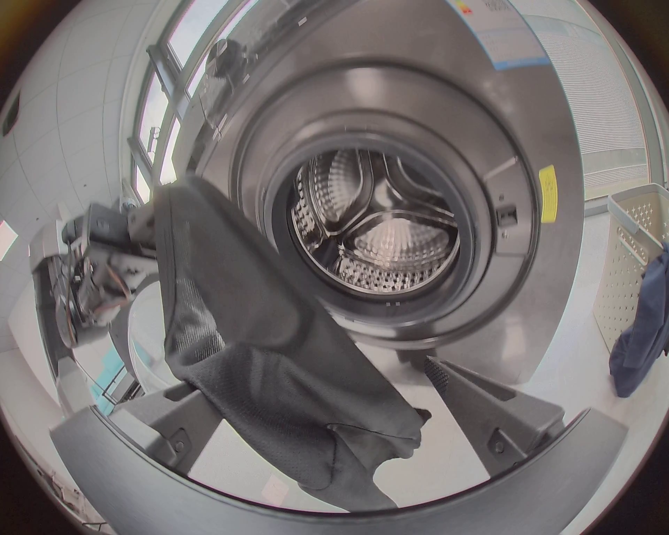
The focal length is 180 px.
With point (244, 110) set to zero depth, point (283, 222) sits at 14.8 cm.
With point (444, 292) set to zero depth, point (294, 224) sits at 13.8 cm.
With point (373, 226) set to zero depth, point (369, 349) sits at -14.8 cm.
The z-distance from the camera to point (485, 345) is 23.8 cm.
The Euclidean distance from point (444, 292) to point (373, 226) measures 35.0 cm.
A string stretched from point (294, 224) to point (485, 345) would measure 42.7 cm.
